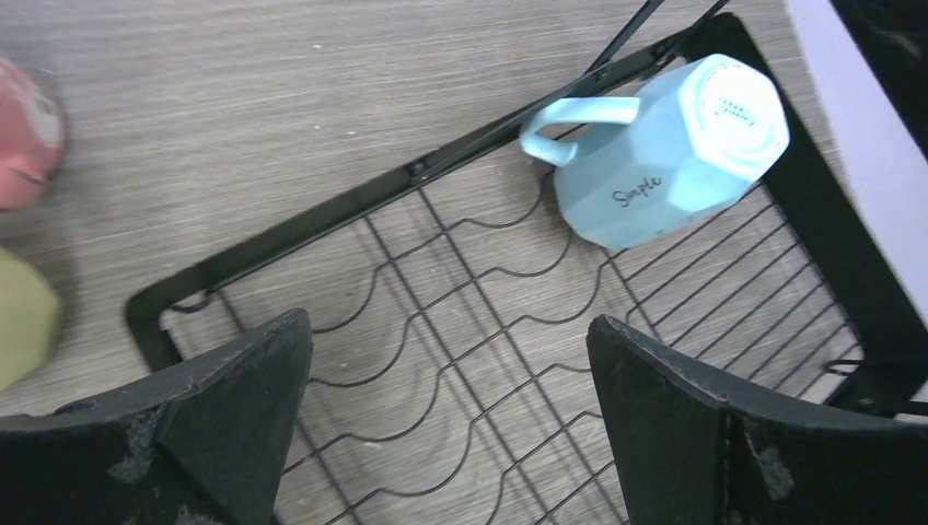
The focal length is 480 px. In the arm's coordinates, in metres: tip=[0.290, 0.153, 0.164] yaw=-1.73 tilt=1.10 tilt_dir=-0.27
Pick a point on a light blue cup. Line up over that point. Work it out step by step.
Light blue cup: at (681, 142)
Spot straight below the gripper: (397, 347)
Gap right in the picture ≈ 0.112 m
Gap up in the picture ≈ 0.087 m
Picture right, in the arm's axes = (cos(yaw), sin(yaw)) = (cos(-1.73), sin(-1.73)) = (-0.159, -0.987)
Picture up, in the arm's axes = (-sin(yaw), cos(yaw)) = (0.987, -0.159)
Move = gap right × picture right + gap up × picture up = 0.112 × (-0.159, -0.987) + 0.087 × (0.987, -0.159) = (0.068, -0.124) m
Goal = tip + move = (0.290, 0.153) + (0.068, -0.124) = (0.358, 0.029) m
Length of the move = √(0.068² + (-0.124)²) = 0.141 m
Lined up before moving (within 0.02 m)? 0.141 ≥ 0.02, so no
